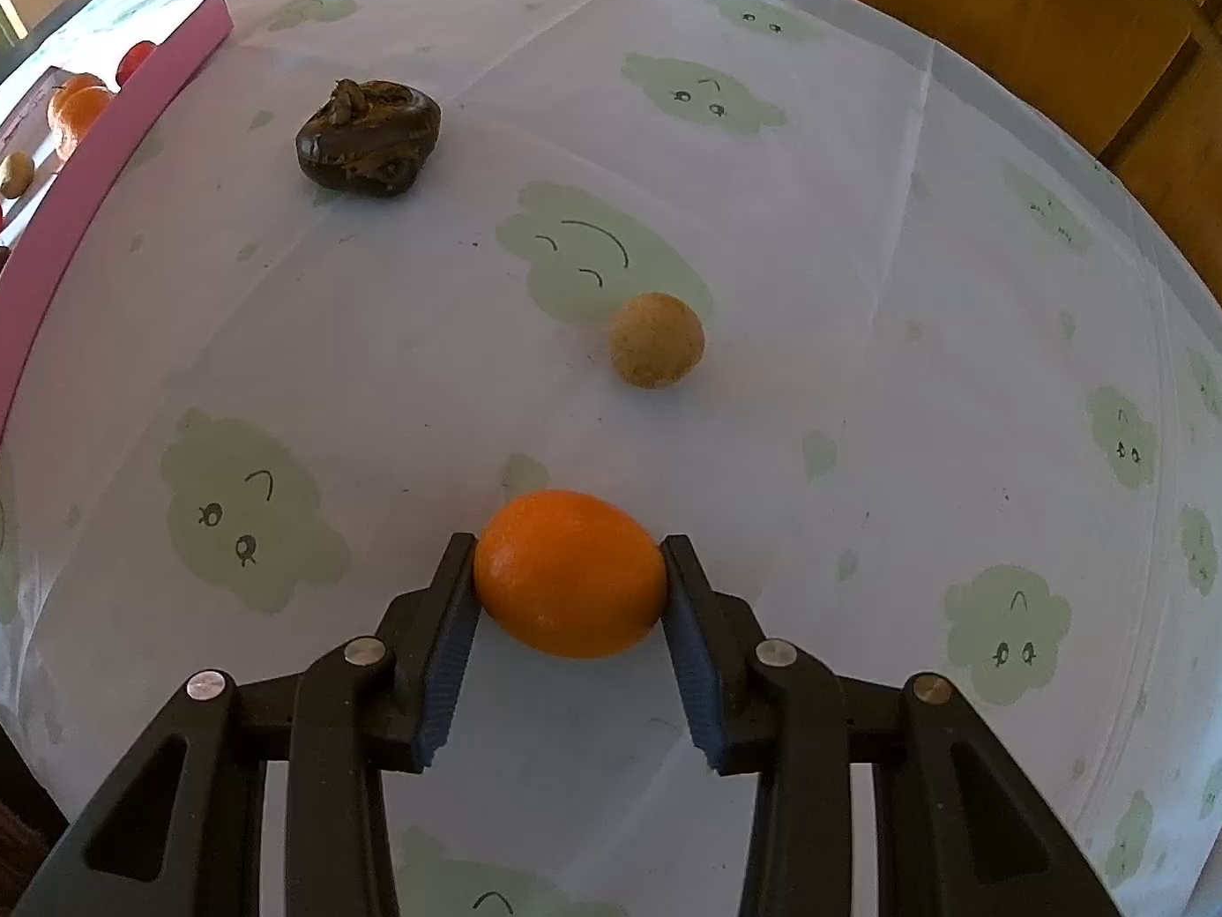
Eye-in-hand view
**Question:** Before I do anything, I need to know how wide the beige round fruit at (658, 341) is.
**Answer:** Approximately 0.024 meters

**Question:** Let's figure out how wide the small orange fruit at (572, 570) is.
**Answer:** Approximately 0.040 meters

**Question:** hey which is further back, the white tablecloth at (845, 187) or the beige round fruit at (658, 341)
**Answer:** The white tablecloth

